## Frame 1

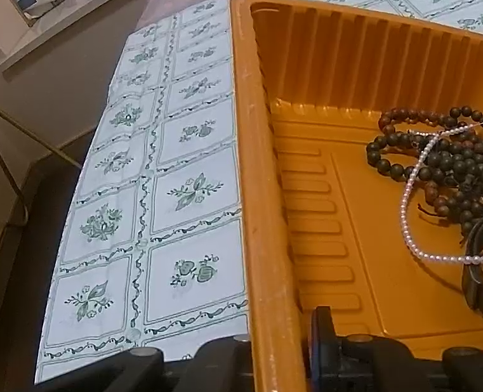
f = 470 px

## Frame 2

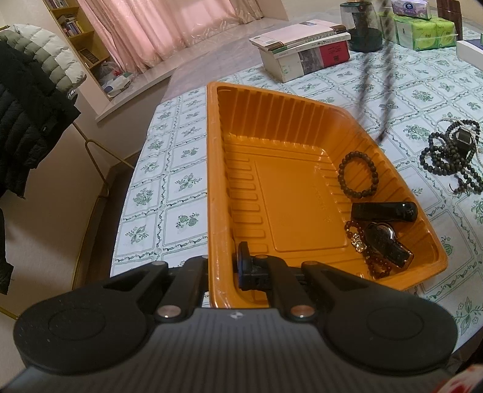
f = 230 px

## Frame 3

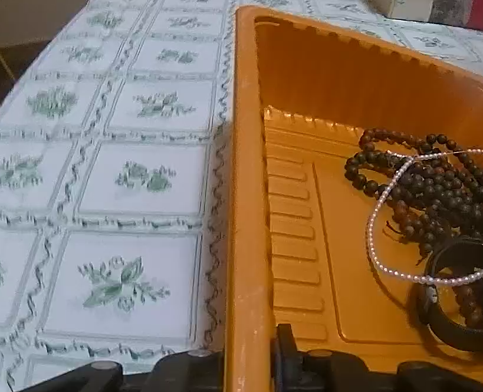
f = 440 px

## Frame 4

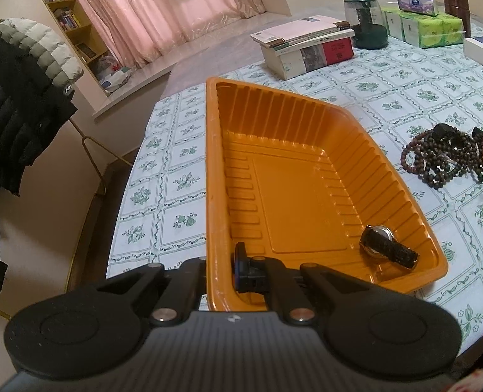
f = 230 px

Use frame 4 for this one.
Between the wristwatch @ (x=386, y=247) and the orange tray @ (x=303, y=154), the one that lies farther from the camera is the orange tray.
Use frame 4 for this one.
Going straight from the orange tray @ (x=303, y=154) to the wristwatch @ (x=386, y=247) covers 6.5 inches.
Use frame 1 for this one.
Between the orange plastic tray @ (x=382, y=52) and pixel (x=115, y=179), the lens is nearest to the orange plastic tray @ (x=382, y=52).
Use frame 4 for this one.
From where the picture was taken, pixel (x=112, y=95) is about 57.6 inches away.
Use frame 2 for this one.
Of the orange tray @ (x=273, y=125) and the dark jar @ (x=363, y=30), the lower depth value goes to the orange tray.
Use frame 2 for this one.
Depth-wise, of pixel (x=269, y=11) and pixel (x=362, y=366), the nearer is pixel (x=362, y=366).
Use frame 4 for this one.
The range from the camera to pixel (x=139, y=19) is 56.9 inches.
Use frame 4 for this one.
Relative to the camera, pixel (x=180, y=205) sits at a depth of 14.6 inches.
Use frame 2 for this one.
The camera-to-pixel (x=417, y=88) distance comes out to 13.0 inches.
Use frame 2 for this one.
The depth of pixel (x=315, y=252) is 8.1 inches.
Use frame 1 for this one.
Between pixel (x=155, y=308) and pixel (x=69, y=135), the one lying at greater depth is pixel (x=69, y=135).
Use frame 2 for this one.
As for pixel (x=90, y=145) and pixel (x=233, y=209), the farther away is pixel (x=90, y=145).
